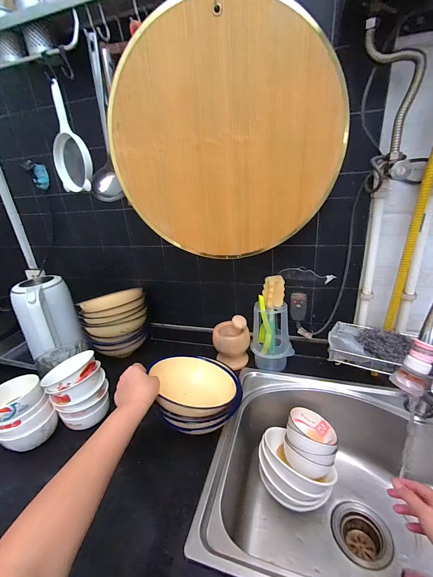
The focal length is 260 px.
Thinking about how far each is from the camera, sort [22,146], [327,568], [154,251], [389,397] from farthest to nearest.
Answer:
[22,146], [154,251], [389,397], [327,568]

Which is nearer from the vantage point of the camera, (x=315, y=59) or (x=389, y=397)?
(x=315, y=59)

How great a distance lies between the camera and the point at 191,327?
89.4 cm

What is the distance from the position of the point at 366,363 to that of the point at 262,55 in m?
0.61

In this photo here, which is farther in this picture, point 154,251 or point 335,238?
point 154,251

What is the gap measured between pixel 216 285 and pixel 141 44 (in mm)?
561

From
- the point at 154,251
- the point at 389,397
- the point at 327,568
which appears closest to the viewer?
the point at 327,568

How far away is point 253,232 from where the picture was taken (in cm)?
57.7

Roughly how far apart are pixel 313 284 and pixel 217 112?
0.46 metres

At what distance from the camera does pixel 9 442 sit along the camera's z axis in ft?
1.73

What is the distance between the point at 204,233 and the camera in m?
0.59

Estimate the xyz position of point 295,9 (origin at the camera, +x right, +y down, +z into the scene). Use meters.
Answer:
(0.130, -0.462, 0.435)

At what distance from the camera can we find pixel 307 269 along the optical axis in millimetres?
696

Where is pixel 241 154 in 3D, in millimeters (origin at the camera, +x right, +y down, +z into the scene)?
(50, -265, 521)

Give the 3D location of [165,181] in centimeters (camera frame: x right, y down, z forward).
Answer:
(-10.7, -22.4, 55.1)

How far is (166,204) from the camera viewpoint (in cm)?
56.6

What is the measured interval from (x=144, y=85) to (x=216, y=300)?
0.56 metres

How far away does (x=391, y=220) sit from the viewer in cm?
59.1

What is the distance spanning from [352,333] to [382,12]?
0.58 m

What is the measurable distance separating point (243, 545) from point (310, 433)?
0.866ft

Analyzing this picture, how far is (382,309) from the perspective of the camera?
2.176ft

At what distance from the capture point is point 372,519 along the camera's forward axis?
21.63 inches

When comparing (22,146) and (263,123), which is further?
(22,146)
